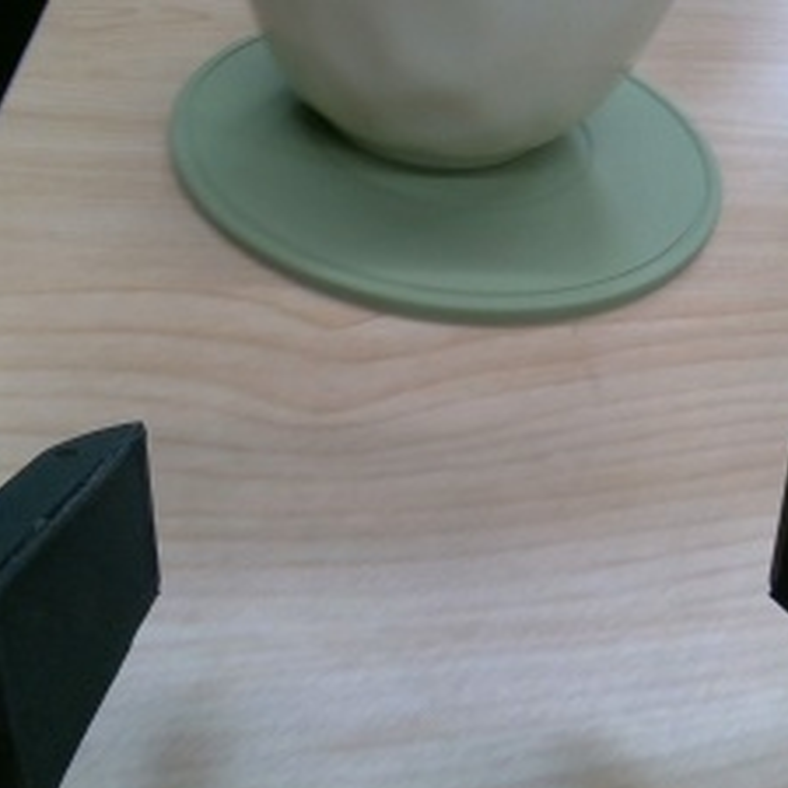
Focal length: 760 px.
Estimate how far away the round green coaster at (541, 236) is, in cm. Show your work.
Actual size ~ 14.6 cm
Edge pixels: (172, 160), (715, 217)
Size in pixels = sqrt((715 - 172)**2 + (217 - 160)**2) = 546 px
Distance = focal length * actual size / size in pixels = 760 * 14.6 / 546 = 20.3 cm
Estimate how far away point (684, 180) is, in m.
0.217
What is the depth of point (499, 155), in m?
0.199
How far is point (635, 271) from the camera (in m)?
0.188
